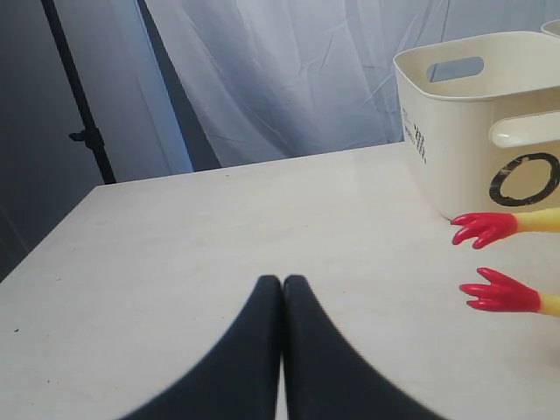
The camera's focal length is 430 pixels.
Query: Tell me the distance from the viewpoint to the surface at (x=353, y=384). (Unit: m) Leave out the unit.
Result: 0.068
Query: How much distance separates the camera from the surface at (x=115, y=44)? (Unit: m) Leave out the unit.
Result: 0.975
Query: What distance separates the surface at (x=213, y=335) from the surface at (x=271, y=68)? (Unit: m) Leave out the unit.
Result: 0.583
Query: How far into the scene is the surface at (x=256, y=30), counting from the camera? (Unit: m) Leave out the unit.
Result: 0.805
